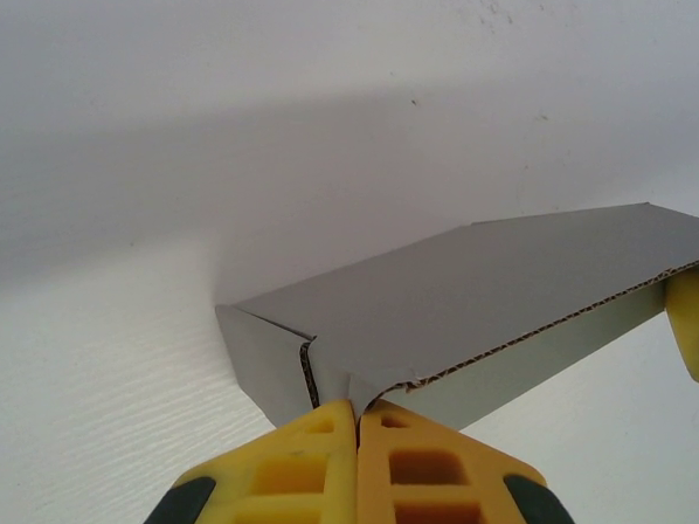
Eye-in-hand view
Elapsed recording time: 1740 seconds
1. Could you estimate how far the box at column 477, row 291 is from the camera, in cm? Round it. Say it as you would aloud.
fourteen centimetres
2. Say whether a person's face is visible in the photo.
No
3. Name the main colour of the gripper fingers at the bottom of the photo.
Yellow-orange
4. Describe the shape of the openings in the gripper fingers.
Roughly rectangular, with rounded corners
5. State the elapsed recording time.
1740 seconds
